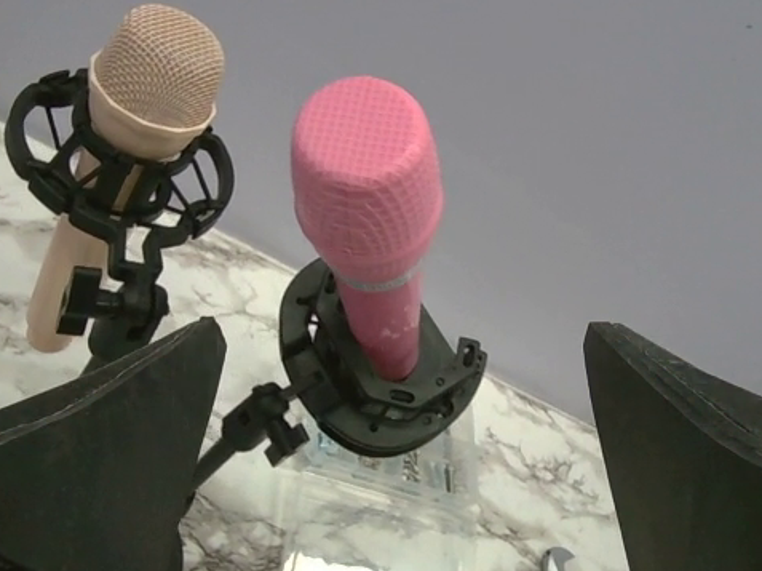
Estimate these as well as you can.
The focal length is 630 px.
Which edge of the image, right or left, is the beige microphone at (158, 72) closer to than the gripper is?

left

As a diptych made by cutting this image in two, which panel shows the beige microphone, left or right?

left

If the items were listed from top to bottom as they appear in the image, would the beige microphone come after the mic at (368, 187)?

no

